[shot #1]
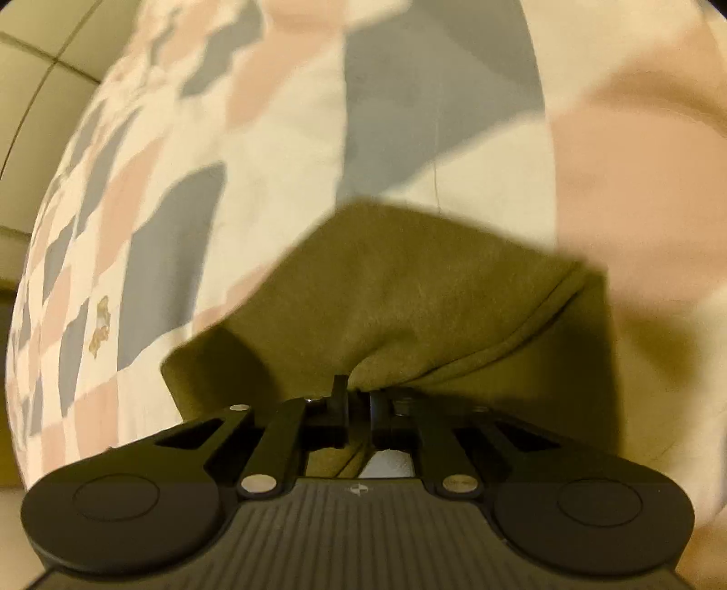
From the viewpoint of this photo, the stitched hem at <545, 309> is 113 mm away.
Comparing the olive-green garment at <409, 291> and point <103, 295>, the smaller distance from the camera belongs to the olive-green garment at <409, 291>.
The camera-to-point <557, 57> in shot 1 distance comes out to 121 mm.
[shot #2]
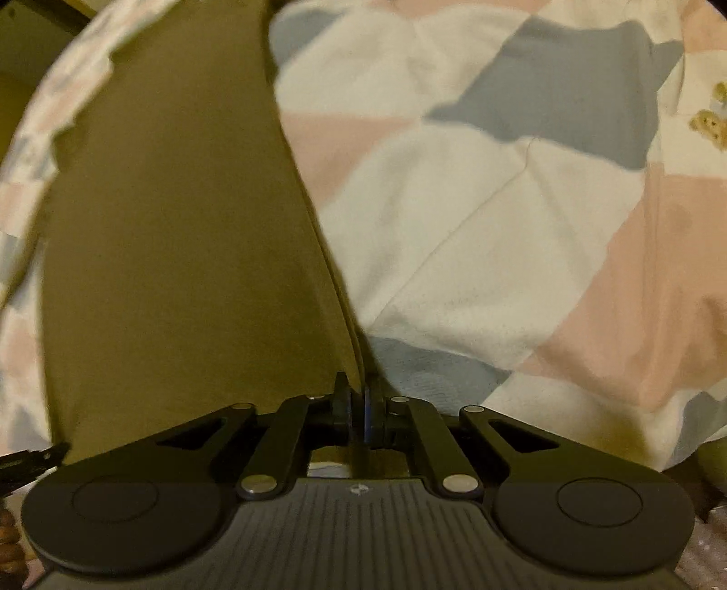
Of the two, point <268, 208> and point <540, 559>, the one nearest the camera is point <540, 559>.
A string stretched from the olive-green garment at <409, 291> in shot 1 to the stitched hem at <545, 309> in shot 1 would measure 54 mm.
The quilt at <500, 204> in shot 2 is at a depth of 162 mm.
